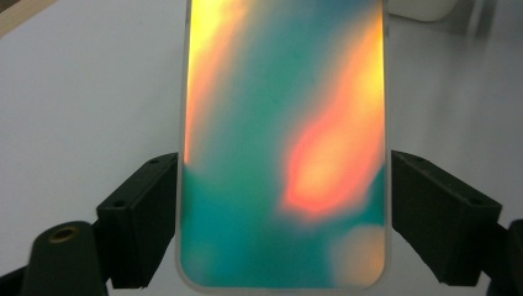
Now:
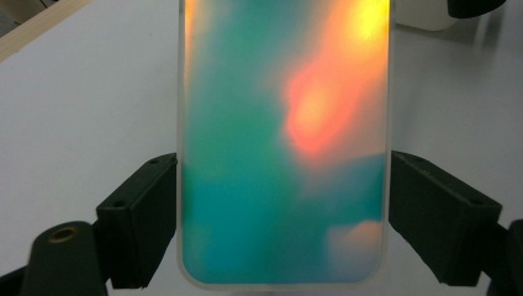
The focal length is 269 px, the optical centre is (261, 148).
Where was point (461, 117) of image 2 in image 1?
[456, 108]
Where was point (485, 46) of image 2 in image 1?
[478, 37]
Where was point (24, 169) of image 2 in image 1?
[13, 163]
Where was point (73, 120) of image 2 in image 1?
[64, 111]
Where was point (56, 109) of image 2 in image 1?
[45, 100]
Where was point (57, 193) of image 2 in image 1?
[50, 186]
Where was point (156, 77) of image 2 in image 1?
[149, 67]
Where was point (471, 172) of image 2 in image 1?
[465, 161]
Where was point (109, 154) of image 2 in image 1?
[103, 147]
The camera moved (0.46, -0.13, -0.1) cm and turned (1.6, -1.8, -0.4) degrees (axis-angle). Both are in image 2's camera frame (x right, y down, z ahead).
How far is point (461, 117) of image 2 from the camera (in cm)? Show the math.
Same point in image 1: (456, 108)
Lens distortion: small
Without the rotation = (456, 108) rotated by (-1.6, 1.8, 0.4) degrees = (469, 116)
Parallax in x = 469 - 461 = 8 px, too small to triangulate
Estimated depth ≈ 19.8 cm
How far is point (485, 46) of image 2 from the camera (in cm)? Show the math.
Same point in image 1: (478, 37)
Lens distortion: small
Without the rotation = (478, 37) rotated by (-1.6, 1.8, 0.4) degrees = (491, 44)
Parallax in x = 491 - 485 = 6 px, too small to triangulate
Estimated depth ≈ 23.5 cm
